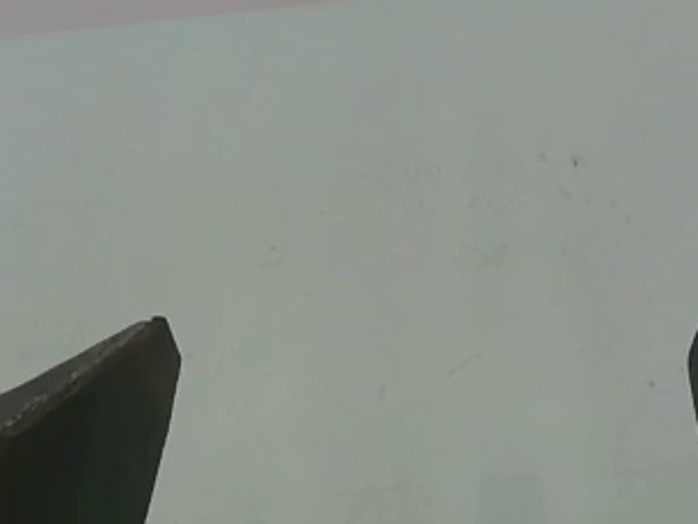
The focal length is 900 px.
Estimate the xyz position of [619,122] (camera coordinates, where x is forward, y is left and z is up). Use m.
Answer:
(0.594, -0.184, 0.095)

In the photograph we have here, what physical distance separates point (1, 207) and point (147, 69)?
16.6 centimetres

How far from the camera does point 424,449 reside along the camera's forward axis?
0.458 meters

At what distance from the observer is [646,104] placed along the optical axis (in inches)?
23.68

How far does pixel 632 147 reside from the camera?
57.4 centimetres

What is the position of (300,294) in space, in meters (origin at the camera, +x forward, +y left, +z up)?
(0.543, 0.028, -0.019)

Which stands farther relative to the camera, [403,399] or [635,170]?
[635,170]

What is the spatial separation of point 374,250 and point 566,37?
0.812ft

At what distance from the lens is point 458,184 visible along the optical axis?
58.2 cm

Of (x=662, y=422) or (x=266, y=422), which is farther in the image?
(x=266, y=422)

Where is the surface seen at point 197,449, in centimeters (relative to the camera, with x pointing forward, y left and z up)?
(48.4, 7.8, -9.9)

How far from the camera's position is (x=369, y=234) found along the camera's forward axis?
565mm

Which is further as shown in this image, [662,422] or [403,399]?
[403,399]

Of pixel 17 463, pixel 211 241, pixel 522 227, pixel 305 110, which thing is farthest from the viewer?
pixel 305 110

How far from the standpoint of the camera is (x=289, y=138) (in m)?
0.643

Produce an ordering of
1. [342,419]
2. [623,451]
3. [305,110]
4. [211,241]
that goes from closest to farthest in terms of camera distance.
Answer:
1. [623,451]
2. [342,419]
3. [211,241]
4. [305,110]

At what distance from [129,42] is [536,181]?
38.5 centimetres

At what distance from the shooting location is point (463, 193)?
57.4 cm

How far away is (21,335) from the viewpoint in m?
0.560

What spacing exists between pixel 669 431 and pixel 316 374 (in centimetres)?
19.0

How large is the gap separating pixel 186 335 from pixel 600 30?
1.254 feet

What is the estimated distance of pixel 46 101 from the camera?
2.385 feet

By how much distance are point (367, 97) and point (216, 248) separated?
168 mm
